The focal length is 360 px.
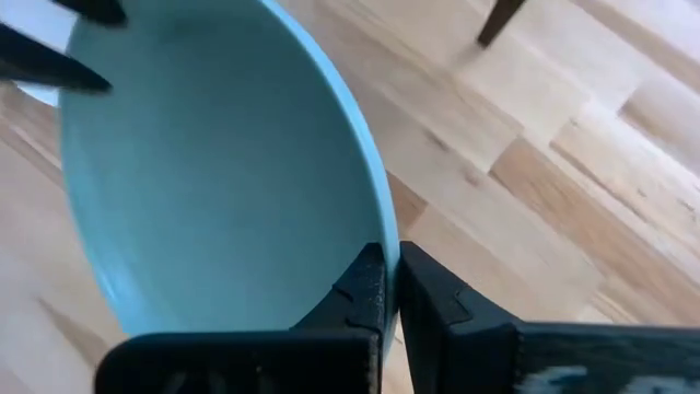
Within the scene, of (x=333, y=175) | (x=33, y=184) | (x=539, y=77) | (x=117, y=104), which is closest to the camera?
(x=333, y=175)

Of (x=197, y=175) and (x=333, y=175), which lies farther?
(x=197, y=175)

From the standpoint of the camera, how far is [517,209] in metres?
0.27

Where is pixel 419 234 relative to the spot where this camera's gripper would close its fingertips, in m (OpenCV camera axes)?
(0.037, 0.010, 0.165)

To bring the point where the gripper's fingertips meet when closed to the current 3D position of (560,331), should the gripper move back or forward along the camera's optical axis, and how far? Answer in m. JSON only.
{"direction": "back", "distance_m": 0.073}

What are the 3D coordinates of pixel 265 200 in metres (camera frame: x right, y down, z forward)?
(-0.035, 0.001, 0.134)

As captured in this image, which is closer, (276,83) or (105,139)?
(276,83)

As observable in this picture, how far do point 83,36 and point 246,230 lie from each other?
0.09 m

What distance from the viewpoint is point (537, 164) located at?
0.861 feet

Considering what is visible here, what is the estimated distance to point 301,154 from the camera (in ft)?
0.39

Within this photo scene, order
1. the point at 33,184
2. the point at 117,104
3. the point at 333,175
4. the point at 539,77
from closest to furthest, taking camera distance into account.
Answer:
the point at 333,175 < the point at 117,104 < the point at 539,77 < the point at 33,184

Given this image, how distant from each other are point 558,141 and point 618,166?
46 millimetres

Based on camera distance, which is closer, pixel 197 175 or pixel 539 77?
pixel 197 175

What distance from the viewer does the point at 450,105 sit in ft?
0.88

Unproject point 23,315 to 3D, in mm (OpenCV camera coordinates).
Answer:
(-301, 106, 317)

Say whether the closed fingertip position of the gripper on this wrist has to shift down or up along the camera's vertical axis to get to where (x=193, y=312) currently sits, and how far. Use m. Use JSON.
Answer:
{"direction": "down", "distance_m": 0.031}

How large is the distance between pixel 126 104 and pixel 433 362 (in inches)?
5.67

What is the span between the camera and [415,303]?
0.260 ft

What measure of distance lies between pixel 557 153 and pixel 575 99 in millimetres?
42

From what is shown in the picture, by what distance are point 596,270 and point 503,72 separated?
16.2 cm

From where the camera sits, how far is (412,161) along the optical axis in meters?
0.27

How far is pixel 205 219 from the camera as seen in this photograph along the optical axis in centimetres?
14.6

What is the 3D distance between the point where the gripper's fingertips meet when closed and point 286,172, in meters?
0.05

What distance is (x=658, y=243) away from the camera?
25.6 cm

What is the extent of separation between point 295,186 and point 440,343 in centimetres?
7.7

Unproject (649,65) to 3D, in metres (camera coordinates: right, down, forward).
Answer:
(0.208, -0.094, 0.251)

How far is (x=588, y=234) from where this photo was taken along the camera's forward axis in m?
0.26
